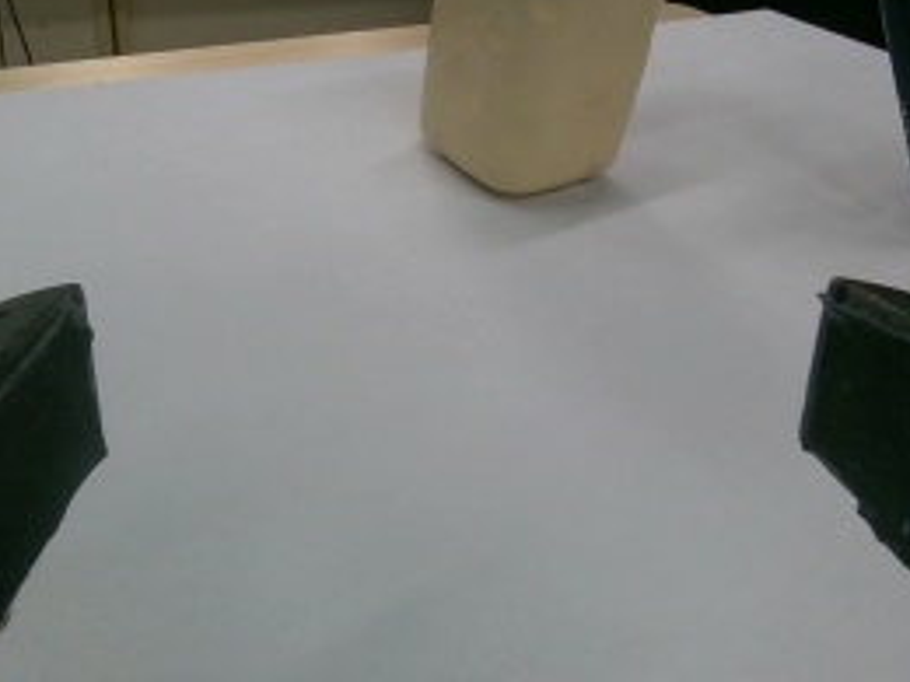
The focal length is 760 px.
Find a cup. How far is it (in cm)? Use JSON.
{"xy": [544, 40], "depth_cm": 30.6}
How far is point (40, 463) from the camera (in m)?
0.077
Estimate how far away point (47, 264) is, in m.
0.285
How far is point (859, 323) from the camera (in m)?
0.083
